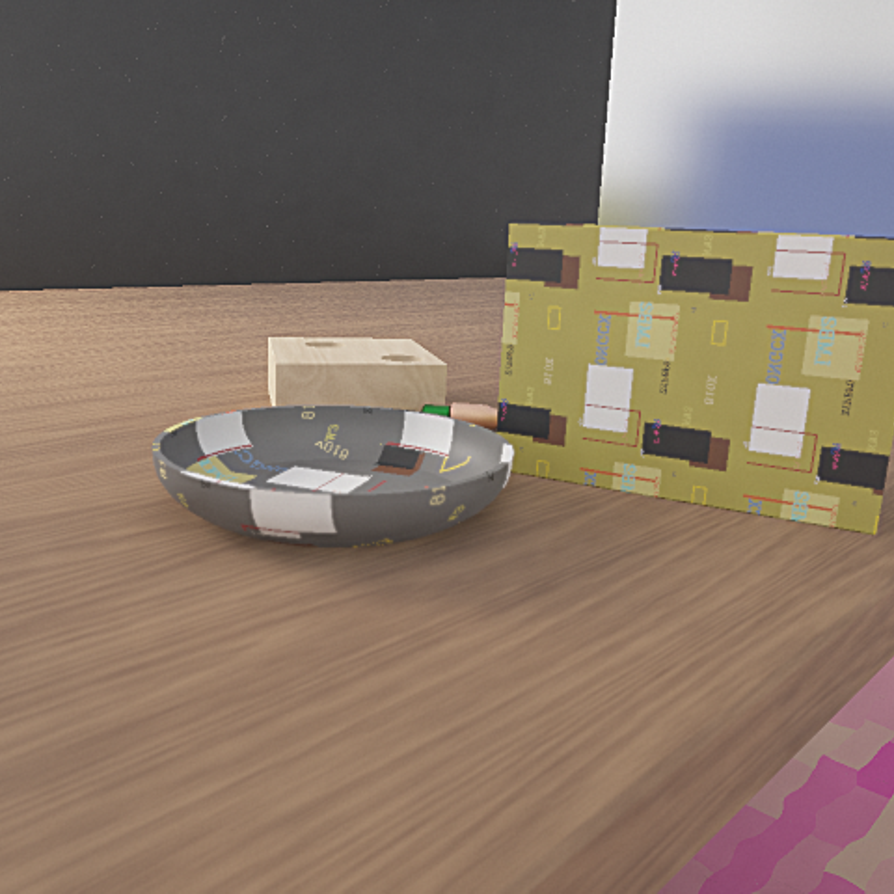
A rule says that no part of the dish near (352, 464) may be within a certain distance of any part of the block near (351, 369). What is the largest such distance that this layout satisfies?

6 cm

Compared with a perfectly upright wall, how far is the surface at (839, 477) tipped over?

0 deg

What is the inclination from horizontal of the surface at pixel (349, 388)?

90 deg

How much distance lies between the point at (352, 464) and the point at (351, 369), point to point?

8 cm

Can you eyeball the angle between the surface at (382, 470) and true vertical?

89 deg

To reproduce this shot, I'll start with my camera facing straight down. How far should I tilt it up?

76 deg

